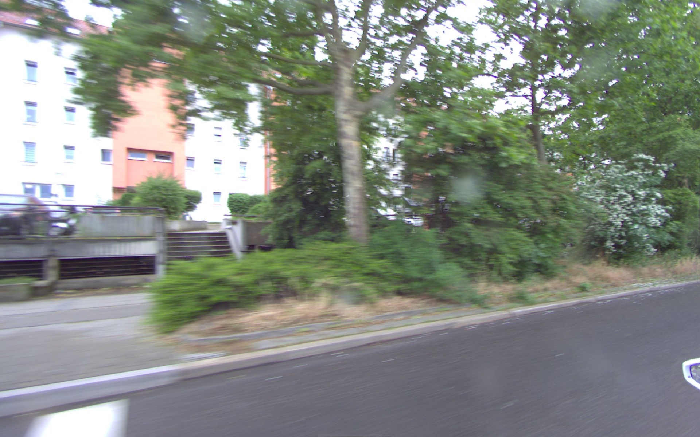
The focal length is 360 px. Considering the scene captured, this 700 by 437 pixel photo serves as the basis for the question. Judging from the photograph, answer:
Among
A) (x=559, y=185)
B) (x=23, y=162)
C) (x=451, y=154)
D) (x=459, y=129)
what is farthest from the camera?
(x=23, y=162)

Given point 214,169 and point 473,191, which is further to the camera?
point 214,169

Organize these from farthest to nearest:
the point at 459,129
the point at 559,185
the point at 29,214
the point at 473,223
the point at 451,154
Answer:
1. the point at 29,214
2. the point at 559,185
3. the point at 473,223
4. the point at 451,154
5. the point at 459,129

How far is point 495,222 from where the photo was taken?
845cm

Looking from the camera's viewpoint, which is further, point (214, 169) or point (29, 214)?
point (214, 169)

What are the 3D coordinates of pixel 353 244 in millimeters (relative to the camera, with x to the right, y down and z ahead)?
(10, 415, 6609)

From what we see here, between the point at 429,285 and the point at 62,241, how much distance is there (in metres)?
9.89

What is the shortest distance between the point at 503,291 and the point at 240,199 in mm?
20908

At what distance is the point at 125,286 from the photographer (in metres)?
9.96

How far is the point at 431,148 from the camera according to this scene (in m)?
6.43

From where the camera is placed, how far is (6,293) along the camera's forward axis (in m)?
8.02

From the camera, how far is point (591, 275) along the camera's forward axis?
28.5ft

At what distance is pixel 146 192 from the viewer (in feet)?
57.9

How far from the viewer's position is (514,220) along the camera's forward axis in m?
7.84

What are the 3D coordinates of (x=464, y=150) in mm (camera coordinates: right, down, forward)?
(2155, -1301, 6914)

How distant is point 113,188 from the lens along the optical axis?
26391mm

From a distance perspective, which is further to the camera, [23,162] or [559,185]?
[23,162]

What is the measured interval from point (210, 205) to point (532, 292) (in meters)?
27.6

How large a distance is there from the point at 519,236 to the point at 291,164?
29.5 ft

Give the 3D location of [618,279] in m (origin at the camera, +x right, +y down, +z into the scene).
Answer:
(6.75, 1.43, 9.11)

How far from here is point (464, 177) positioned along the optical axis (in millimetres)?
7419

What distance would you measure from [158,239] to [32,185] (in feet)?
69.4

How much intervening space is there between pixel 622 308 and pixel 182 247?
1412cm
